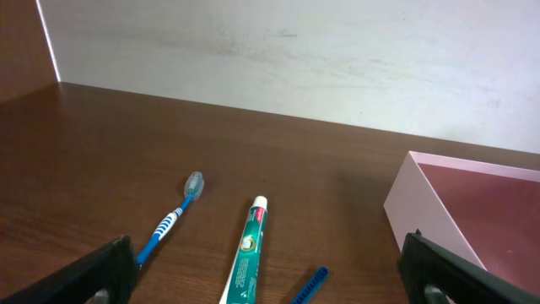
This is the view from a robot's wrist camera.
| the teal Colgate toothpaste tube offset from gripper (L/R) | 1.0 inches to the left |
| fingertip approach distance the toothbrush located at [194, 186] | 8.8 inches |
| TCP lateral offset to the toothbrush located at [194, 186] | 3.8 inches to the left |
| fingers-to-teal Colgate toothpaste tube vertical offset, gripper frame | 5.7 inches down |
| fingertip plane to the teal Colgate toothpaste tube | 3.8 inches |
